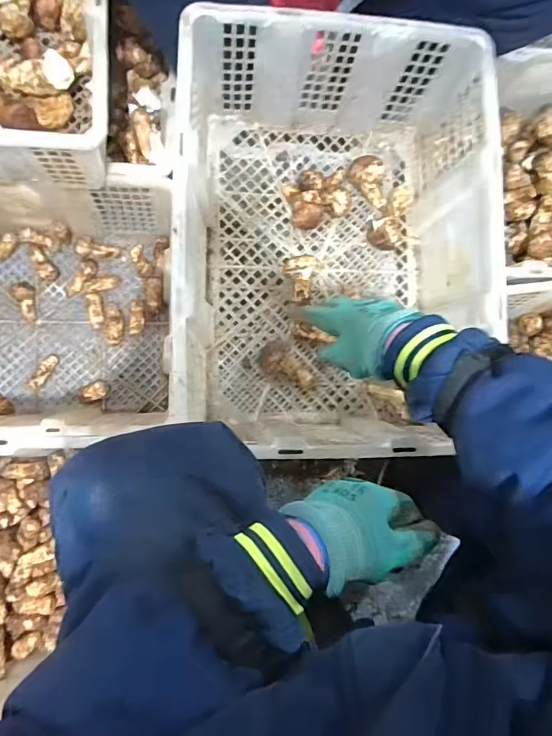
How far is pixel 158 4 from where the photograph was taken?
0.500 meters

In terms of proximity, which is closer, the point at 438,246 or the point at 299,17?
the point at 299,17

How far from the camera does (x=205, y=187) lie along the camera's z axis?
0.592 m

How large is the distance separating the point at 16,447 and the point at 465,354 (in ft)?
1.784

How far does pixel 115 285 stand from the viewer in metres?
0.788

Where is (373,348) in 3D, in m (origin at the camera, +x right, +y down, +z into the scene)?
(0.086, -0.017, 0.433)

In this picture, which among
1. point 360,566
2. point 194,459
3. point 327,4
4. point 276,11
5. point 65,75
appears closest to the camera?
point 360,566

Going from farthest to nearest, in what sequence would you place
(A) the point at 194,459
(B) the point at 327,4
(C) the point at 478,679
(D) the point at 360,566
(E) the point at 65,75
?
(B) the point at 327,4, (E) the point at 65,75, (A) the point at 194,459, (D) the point at 360,566, (C) the point at 478,679

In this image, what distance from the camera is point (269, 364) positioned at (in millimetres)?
623

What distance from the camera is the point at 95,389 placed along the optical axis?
76.5 centimetres

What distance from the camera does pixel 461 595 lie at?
462mm

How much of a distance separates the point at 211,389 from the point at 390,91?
449 mm

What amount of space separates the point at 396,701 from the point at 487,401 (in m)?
0.218

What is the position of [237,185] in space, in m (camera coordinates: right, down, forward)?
(-0.053, -0.252, 0.674)

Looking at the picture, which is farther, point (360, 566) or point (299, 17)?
point (299, 17)

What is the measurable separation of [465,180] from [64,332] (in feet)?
2.042

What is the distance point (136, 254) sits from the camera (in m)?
0.792

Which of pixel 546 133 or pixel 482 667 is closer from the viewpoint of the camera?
pixel 482 667

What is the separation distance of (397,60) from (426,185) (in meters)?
0.164

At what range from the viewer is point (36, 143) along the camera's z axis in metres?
0.494

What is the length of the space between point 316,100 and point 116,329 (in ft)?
1.458

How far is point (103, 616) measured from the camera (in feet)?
1.013

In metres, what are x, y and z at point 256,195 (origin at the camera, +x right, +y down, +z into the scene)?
(-0.027, -0.239, 0.677)
